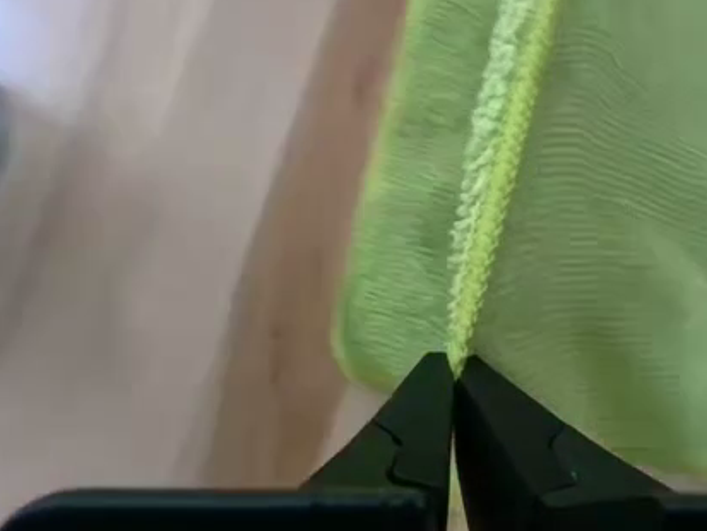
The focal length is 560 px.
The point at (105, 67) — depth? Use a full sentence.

From the look of it, the point at (105, 67) is 0.213 meters from the camera.

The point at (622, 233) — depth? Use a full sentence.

Along the camera's viewing axis, the point at (622, 233) is 0.160 meters out.

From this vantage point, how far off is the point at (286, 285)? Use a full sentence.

The estimated depth of the point at (286, 285) from the camera is 0.187 meters.

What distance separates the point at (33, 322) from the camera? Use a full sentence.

Measured from the camera, the point at (33, 322) is 0.194 meters away.

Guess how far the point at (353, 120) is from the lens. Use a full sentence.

In this image, the depth of the point at (353, 120) is roughly 0.195 meters.

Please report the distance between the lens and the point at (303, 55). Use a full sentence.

The point at (303, 55) has a depth from the camera of 0.204 meters.

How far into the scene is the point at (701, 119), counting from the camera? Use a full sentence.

The camera sees the point at (701, 119) at a depth of 0.170 meters.

